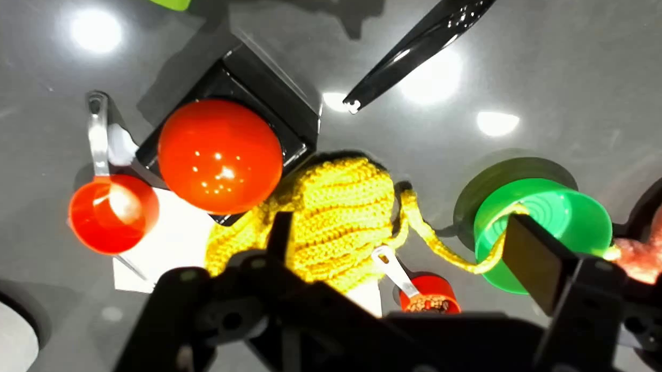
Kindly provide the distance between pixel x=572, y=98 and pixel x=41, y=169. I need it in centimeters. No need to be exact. Close to 50 centimeters.
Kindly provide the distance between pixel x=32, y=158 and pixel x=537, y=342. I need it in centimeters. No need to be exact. Close to 45 centimeters.
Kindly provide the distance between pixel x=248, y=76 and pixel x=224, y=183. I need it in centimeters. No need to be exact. Close to 9 centimeters.
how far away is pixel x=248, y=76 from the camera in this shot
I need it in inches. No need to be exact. The camera is 11 inches from pixel x=248, y=76.
